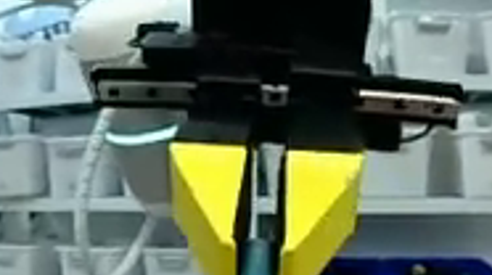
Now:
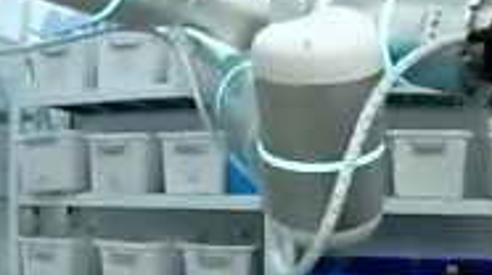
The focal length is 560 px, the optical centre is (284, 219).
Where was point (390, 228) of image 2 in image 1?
[356, 228]
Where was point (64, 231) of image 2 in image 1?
[26, 237]
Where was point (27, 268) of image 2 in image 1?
out of view
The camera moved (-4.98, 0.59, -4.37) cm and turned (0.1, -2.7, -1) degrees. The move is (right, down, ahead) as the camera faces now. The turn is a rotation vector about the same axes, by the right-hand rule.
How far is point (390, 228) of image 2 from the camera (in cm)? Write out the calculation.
Match in image 1: (356, 228)
Lens distortion: small
Corrected for the turn = (356, 228) rotated by (-0.1, 2.7, 1) degrees = (383, 231)
Parallax in x = 383 - 390 = -7 px, too small to triangulate
Depth ≈ 244.0 cm
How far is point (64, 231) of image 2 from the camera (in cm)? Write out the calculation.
Match in image 1: (26, 237)
Lens distortion: too large to triangulate
Depth ≈ 269.0 cm
